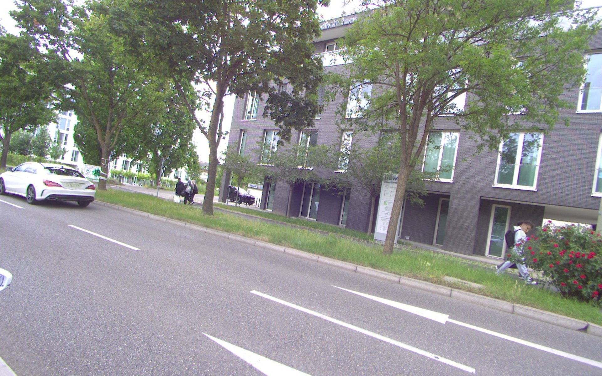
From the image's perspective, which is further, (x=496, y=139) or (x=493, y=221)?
(x=493, y=221)

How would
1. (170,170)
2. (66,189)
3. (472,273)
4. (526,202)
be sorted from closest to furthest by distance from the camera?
(472,273)
(66,189)
(526,202)
(170,170)

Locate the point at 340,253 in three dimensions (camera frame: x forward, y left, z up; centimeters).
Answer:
(791, -98, -139)

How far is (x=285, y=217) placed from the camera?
18648 mm

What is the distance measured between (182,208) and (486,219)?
15321 mm

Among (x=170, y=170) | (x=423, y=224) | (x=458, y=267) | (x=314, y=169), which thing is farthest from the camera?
(x=170, y=170)

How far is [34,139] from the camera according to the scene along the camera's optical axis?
5580 centimetres

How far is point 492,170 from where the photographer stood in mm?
15079

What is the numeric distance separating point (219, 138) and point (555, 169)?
14823mm

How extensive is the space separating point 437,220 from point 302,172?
850cm

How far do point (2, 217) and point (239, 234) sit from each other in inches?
230

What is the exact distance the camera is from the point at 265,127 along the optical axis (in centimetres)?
2429

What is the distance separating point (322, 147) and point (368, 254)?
1118 cm

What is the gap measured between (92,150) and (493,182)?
34070mm

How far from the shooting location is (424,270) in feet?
23.3

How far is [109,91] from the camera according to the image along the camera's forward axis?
1684cm

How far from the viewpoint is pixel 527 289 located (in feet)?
20.6

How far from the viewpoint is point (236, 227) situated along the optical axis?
10.0 m

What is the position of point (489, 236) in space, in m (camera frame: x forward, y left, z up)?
(16.32, -9.86, -2.03)

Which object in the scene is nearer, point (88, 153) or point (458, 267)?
point (458, 267)

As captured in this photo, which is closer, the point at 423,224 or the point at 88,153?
the point at 423,224

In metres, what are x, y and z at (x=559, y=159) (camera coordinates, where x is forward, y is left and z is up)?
(13.67, -11.36, 1.56)

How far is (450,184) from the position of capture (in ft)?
52.9
